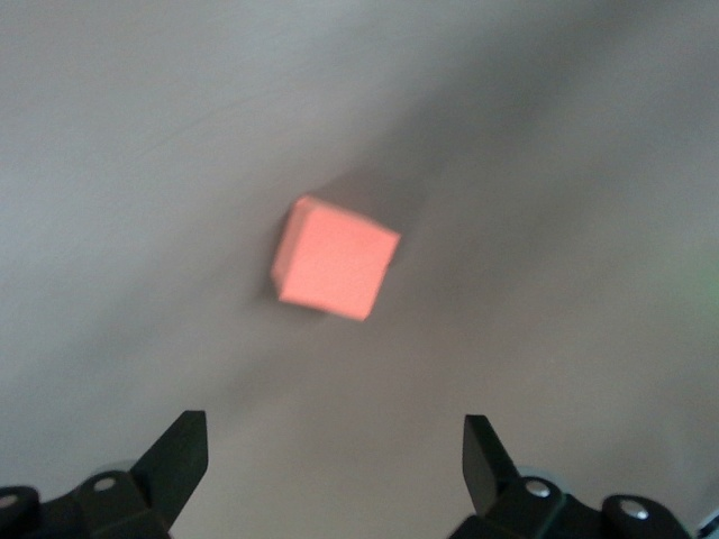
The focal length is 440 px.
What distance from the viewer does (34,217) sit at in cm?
26.9

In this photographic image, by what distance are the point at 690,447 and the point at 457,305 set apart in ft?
1.347

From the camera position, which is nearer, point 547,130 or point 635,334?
point 547,130

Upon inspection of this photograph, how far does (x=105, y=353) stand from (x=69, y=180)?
12.0 centimetres

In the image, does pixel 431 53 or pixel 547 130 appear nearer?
pixel 431 53

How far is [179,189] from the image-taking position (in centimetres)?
28.8

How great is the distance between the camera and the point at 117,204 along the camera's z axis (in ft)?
0.920

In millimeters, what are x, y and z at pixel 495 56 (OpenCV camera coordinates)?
(99, -162, 323)

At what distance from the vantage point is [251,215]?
30.6 cm

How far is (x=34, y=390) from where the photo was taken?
0.300 m

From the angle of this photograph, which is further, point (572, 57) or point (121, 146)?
point (572, 57)

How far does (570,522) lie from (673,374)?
1.634ft

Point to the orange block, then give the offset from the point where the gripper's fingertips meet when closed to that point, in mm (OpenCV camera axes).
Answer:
[335, 257], offset (-6, -72, 100)

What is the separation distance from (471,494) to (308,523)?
12.67 inches

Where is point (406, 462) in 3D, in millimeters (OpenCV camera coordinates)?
(41, 180, 416)

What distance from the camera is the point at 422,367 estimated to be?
1.270ft

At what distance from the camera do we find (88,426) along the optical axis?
318 millimetres

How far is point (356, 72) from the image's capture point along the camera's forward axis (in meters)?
0.298
